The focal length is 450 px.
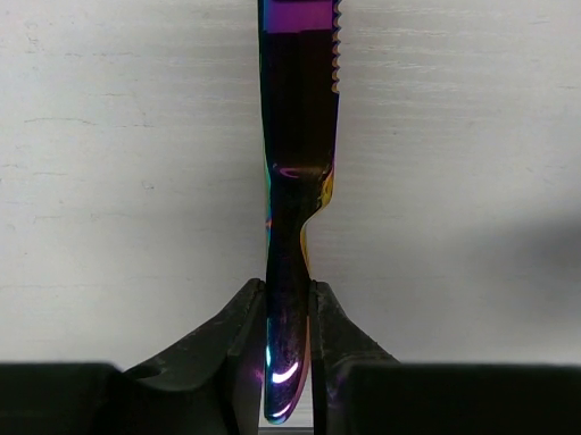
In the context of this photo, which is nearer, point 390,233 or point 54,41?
point 54,41

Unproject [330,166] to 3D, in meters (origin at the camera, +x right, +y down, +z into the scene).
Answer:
(0.011, -0.014, 0.121)

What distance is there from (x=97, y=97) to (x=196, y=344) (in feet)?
0.292

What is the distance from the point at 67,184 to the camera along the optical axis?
15.5 centimetres

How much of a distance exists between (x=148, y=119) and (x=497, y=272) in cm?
13.6

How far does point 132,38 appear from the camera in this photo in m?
0.130

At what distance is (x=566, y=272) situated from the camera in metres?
0.166

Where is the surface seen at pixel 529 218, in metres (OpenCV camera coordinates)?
(0.085, 0.000, 0.155)

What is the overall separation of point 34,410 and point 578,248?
0.179 m

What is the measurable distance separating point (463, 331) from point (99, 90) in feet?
0.532

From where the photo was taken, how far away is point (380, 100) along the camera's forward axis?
0.137m

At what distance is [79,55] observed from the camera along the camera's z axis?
0.133 meters

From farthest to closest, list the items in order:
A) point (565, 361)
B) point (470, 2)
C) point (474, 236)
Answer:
point (565, 361) → point (474, 236) → point (470, 2)

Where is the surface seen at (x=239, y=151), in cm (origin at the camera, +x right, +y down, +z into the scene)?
(-1.6, -2.1, 14.6)

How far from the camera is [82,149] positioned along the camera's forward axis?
0.148 metres

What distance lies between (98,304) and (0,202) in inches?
2.05

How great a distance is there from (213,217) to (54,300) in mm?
79

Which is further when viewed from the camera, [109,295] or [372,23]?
[109,295]

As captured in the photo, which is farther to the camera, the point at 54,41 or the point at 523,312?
the point at 523,312

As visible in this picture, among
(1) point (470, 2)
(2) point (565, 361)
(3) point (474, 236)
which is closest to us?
(1) point (470, 2)

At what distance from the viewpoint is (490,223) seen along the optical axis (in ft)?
0.514

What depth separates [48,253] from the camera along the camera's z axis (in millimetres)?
169

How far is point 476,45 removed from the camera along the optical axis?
128 millimetres
